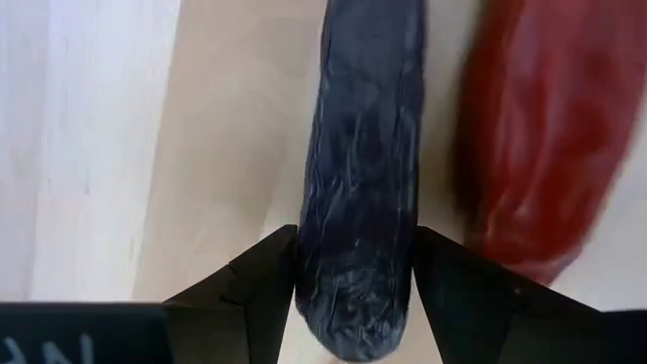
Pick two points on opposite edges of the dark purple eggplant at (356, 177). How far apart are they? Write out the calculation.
True size ≈ 3.2 cm
Edge pixels: (305, 173), (417, 183)
Size in pixels = sqrt((417 - 305)^2 + (183 - 173)^2) = 112 px
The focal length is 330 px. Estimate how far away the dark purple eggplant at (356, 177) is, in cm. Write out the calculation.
Depth = focal length * true size / size in pixels = 330 * 3.2 / 112 = 9.4 cm
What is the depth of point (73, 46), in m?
0.120
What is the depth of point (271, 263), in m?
0.076
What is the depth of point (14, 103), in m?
0.127
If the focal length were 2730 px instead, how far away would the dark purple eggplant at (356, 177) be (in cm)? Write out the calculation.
Depth = focal length * true size / size in pixels = 2730 * 3.2 / 112 = 78.0 cm
